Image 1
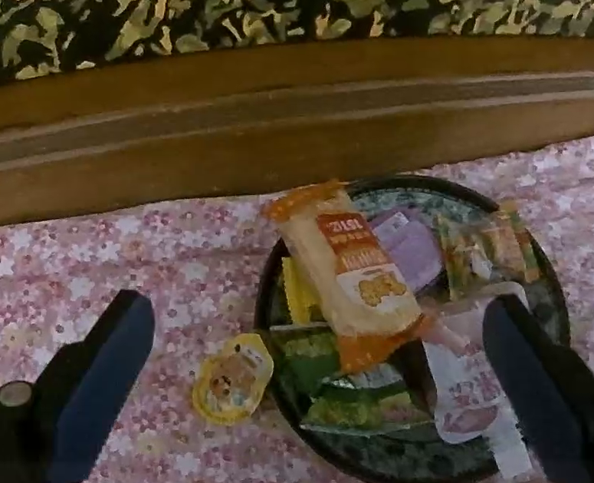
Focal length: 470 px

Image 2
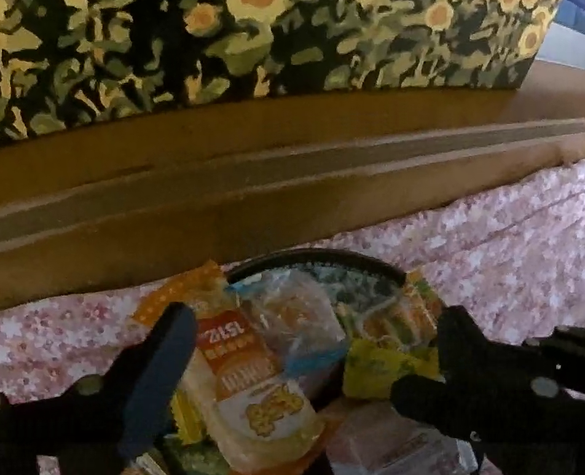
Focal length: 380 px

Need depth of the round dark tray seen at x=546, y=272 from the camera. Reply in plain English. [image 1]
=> The distance from the camera to the round dark tray seen at x=546, y=272 comes out to 0.252 m.
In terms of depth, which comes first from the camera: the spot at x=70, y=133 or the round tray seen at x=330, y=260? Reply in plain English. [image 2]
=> Comparing the spot at x=70, y=133 with the round tray seen at x=330, y=260, the nearer to the camera is the spot at x=70, y=133.
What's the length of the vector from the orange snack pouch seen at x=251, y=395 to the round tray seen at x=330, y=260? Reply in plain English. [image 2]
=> Straight-line distance, the orange snack pouch seen at x=251, y=395 to the round tray seen at x=330, y=260: 0.095 m.
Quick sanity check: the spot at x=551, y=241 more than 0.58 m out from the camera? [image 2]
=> No.
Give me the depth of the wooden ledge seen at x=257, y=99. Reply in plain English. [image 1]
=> The z-distance from the camera to the wooden ledge seen at x=257, y=99 is 0.216 m.
